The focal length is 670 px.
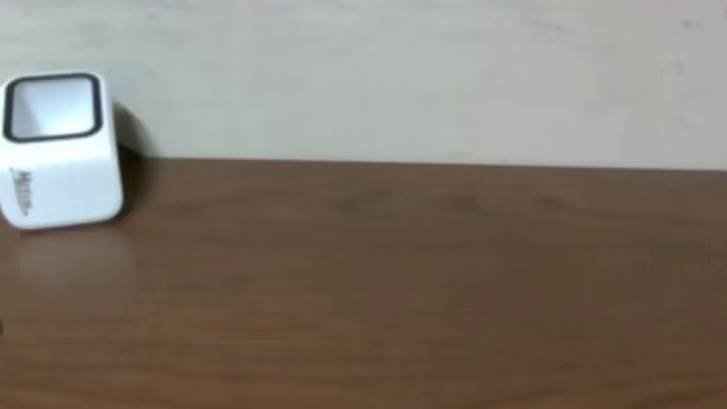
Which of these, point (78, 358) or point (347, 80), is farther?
point (347, 80)

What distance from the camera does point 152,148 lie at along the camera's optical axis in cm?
60.8

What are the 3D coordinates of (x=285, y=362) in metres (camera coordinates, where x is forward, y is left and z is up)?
(0.358, 0.043, -0.087)

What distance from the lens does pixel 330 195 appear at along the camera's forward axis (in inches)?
21.63

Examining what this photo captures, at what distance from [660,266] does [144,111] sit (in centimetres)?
43.8

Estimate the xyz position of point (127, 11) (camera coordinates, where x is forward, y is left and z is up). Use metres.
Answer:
(0.554, 0.197, 0.160)

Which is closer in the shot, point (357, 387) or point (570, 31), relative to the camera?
point (357, 387)

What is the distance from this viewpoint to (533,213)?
527 millimetres

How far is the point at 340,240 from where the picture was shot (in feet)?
1.583

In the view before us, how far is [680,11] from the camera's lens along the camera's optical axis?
1.813 feet

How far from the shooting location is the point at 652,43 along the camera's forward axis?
0.564 m

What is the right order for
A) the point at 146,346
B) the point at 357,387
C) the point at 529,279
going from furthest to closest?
the point at 529,279
the point at 146,346
the point at 357,387

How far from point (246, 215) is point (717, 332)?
0.327 meters

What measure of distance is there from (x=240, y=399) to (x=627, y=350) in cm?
21.7

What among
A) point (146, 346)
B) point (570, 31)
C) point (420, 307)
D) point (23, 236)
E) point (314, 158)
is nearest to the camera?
point (146, 346)

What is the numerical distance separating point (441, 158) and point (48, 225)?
0.336m

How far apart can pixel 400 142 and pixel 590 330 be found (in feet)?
0.877

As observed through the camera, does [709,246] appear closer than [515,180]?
Yes

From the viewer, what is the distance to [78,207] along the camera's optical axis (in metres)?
0.480

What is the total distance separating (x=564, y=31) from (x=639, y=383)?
1.030 feet

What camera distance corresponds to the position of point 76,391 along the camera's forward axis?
0.333 m

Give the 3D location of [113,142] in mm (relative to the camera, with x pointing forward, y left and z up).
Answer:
(486, 185, 46)

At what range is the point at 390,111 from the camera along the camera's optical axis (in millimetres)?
592
